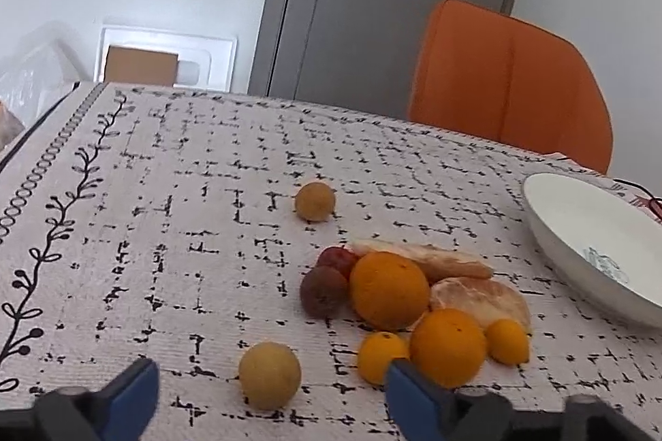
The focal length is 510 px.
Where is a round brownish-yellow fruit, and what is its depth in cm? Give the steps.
Position in the image: (270, 375)
Opposite edges: (255, 345), (285, 404)
Apparent size = √((285 - 255)² + (404 - 345)²) = 66 px
Real size ≈ 2.7 cm
Depth = focal length · real size / apparent size = 510 · 2.7 / 66 = 20.9 cm
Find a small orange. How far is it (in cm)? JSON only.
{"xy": [448, 347], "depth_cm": 22.1}
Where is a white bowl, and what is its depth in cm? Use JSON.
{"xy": [607, 249], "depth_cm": 39.3}
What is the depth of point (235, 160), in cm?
38.7
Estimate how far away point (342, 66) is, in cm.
168.8
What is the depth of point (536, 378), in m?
0.250
